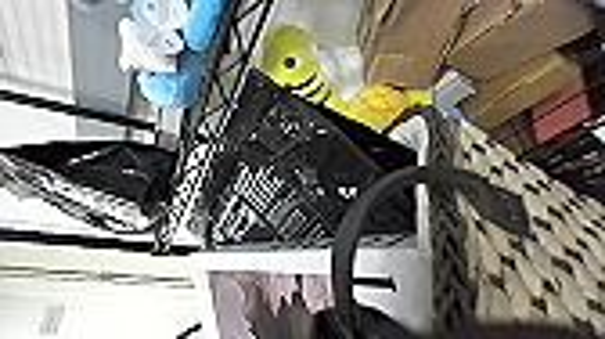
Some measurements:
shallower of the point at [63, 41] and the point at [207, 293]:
the point at [207, 293]
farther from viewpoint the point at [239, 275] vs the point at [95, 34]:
the point at [95, 34]
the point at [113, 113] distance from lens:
81.7 centimetres
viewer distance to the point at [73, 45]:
64.3 centimetres
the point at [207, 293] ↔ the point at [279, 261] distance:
15.7 centimetres
